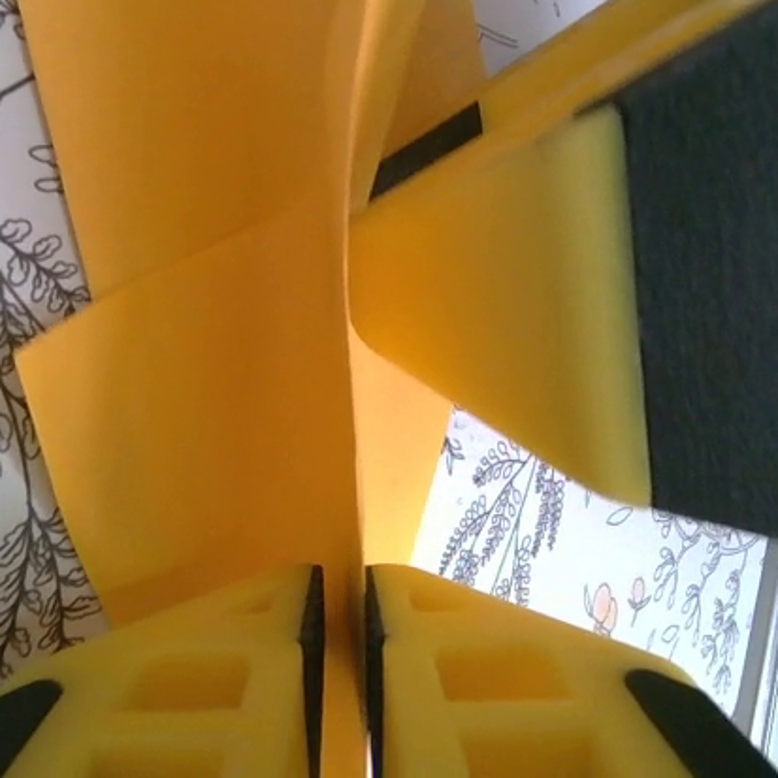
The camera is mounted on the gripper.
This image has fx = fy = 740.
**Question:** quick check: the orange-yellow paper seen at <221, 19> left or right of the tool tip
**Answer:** Confirmed: left.

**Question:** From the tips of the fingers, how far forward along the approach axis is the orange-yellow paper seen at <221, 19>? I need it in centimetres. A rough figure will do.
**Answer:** The orange-yellow paper seen at <221, 19> is 4 centimetres ahead.

